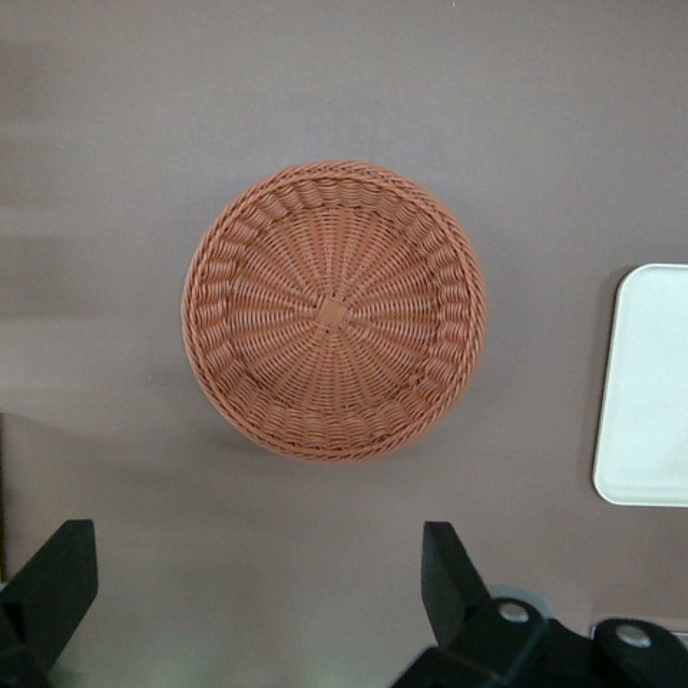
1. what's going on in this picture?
a round woven basket sits empty on a grey surface, with part of a white tray on the right and black gripper fingers at the bottom.
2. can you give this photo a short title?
empty wicker basket on grey surface
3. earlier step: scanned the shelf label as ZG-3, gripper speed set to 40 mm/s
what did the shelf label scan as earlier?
the shelf label scanned as ZG-3.
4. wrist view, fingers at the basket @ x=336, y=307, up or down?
up
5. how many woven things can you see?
there's just one.
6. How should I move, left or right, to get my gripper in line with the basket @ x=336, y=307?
right
